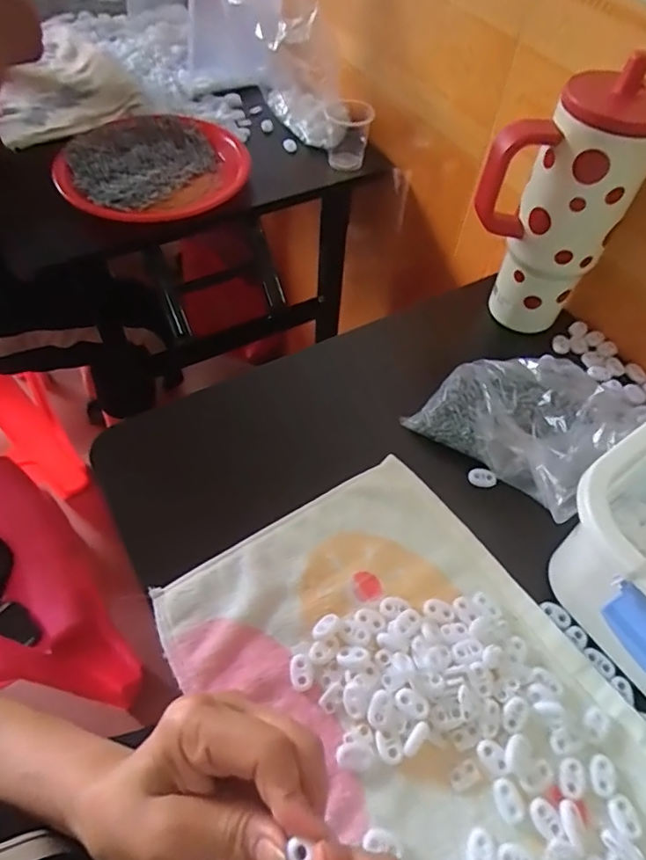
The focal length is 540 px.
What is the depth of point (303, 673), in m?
0.352
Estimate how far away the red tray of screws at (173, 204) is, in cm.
68.2
